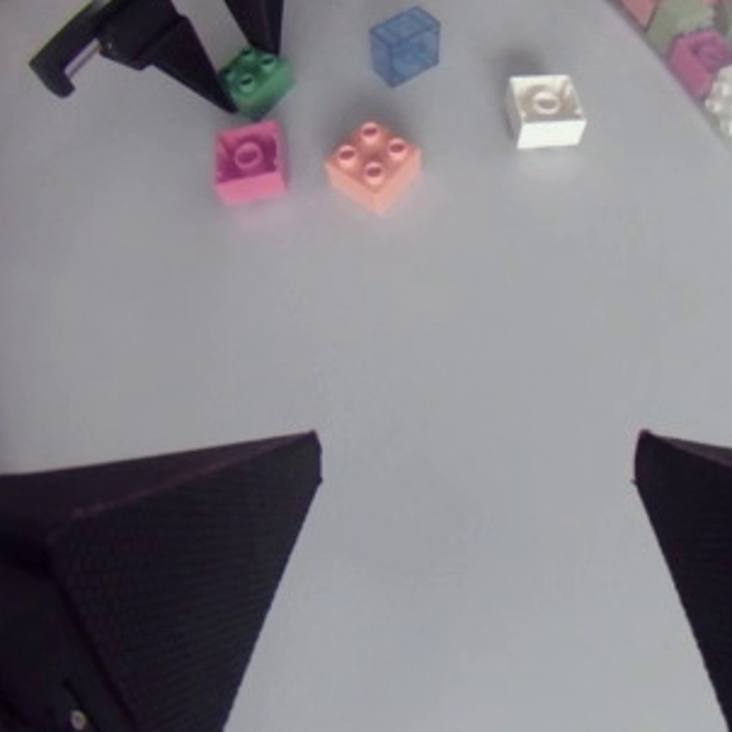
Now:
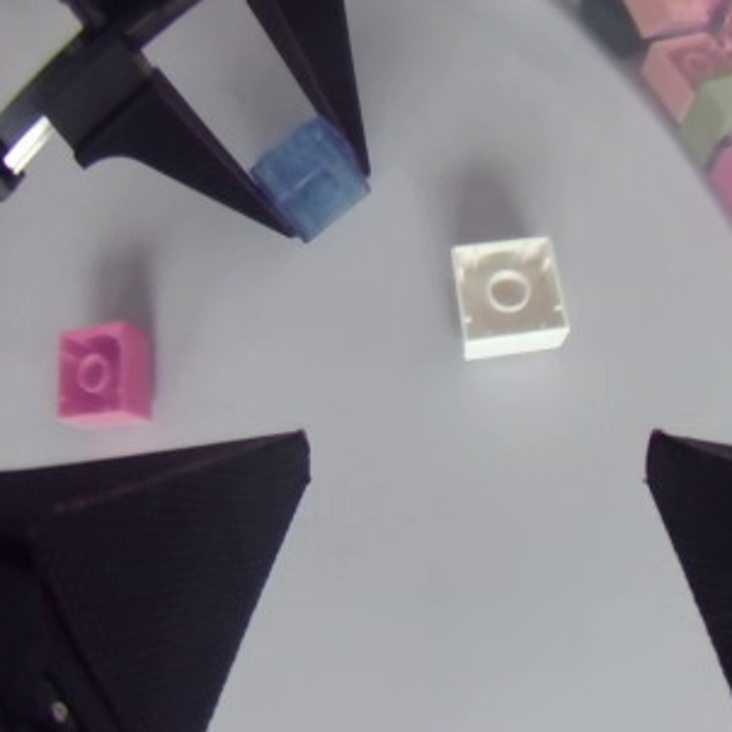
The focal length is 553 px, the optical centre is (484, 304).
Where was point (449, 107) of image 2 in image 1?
[492, 15]
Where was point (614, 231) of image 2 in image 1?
[606, 88]
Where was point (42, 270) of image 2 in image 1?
[175, 113]
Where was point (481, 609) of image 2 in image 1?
[538, 307]
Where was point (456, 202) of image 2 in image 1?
[503, 67]
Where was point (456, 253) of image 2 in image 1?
[512, 82]
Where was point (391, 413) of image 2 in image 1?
[469, 181]
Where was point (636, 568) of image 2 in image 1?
[641, 285]
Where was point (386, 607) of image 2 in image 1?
[470, 306]
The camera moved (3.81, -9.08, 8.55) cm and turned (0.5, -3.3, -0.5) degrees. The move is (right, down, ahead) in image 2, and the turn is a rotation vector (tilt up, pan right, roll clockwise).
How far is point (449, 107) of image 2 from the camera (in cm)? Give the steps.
Same point in image 1: (492, 15)
Lens distortion: too large to triangulate
Depth ≈ 21.6 cm
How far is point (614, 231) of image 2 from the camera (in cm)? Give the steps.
Same point in image 1: (606, 88)
Lens distortion: too large to triangulate
Depth ≈ 19.9 cm
